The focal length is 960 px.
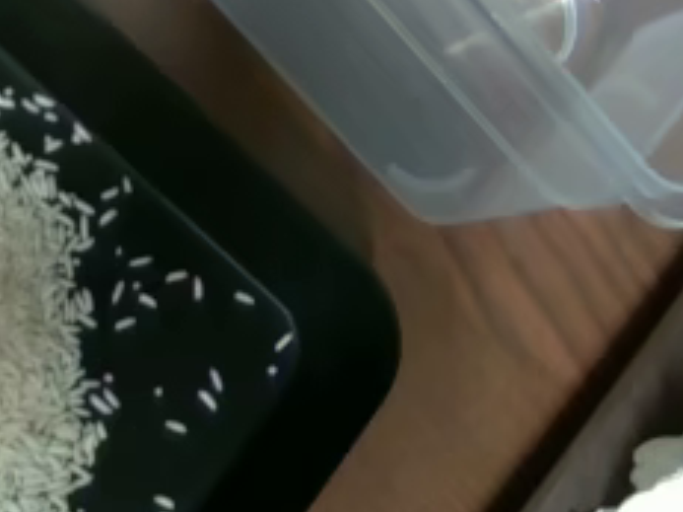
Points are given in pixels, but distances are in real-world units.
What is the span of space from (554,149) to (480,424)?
0.113m

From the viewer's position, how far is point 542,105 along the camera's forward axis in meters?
0.230

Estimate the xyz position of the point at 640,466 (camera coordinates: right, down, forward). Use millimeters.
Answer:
(94, 69, 328)

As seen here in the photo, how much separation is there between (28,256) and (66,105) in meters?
0.043

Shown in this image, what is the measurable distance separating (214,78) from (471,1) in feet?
0.307

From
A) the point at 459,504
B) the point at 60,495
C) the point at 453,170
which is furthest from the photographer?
the point at 459,504

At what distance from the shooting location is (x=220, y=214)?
0.883 ft

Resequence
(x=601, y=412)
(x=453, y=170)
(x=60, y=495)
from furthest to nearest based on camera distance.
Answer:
1. (x=601, y=412)
2. (x=453, y=170)
3. (x=60, y=495)

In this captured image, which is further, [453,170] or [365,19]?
[453,170]

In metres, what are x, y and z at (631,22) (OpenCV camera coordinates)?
(0.092, -0.076, 0.342)

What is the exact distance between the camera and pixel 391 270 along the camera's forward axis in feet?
1.016

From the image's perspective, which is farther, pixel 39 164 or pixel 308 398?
pixel 308 398

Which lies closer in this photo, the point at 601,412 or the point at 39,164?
the point at 39,164

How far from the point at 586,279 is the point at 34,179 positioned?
0.629 ft

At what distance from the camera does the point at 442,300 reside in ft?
1.043

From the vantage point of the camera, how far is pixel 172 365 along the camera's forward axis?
268mm

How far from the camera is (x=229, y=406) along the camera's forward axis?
27.5 cm

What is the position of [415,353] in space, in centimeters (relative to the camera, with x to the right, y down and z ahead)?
(2.2, 3.1, 31.1)

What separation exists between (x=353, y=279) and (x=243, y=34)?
8.5 centimetres

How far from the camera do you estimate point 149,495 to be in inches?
10.23

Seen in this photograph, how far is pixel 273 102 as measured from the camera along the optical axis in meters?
0.294

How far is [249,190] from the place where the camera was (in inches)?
10.09

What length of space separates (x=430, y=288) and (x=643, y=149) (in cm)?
7.9
